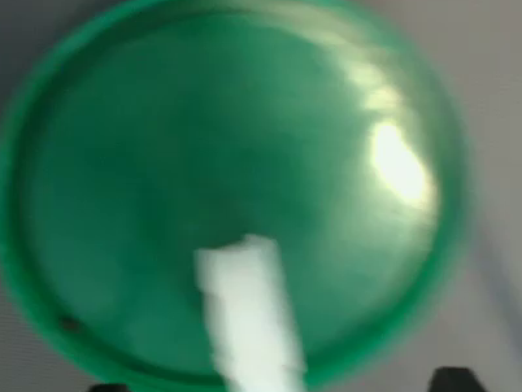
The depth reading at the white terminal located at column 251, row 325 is 15.6 cm.
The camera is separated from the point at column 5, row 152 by 14.3 cm.
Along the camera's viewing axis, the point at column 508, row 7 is 13.9 cm out.
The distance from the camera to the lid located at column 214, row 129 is 14.7 cm.
